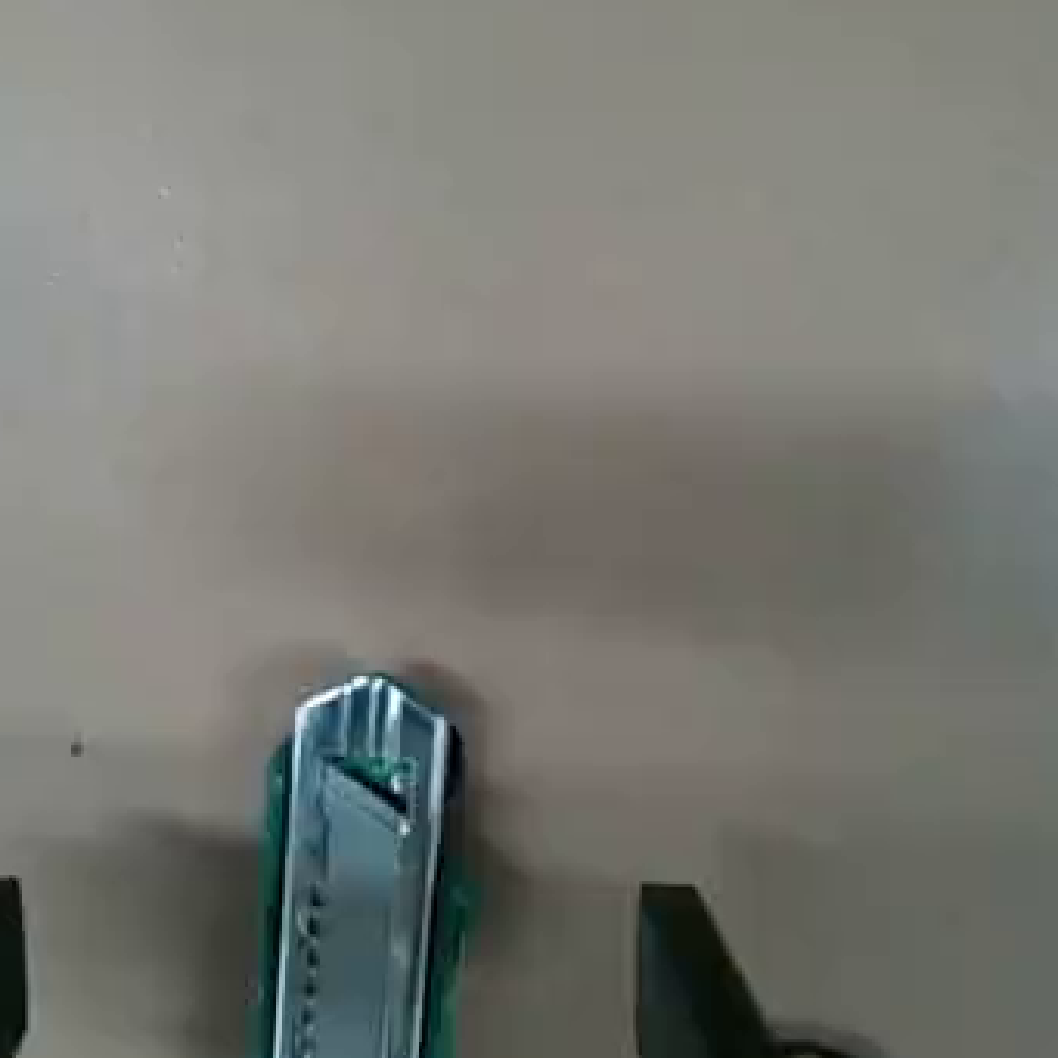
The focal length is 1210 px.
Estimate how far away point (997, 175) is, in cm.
16.3
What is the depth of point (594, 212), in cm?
16.7
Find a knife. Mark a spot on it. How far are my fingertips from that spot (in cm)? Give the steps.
Where the fingertips would meet: at (335, 916), depth ≈ 15.6 cm
Knife: at (370, 960), depth ≈ 16.5 cm
Ahead = object depth - fingertip depth = 16.5 - 15.6 = 0.9 cm
Right of the fingertips ≈ 0.4 cm
Down from the fingertips ≈ 0.9 cm
Total distance = √(ahead² + right² + down²) = √(0.9² + 0.4² + 0.9²) = 1.3 cm
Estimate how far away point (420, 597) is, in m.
0.17
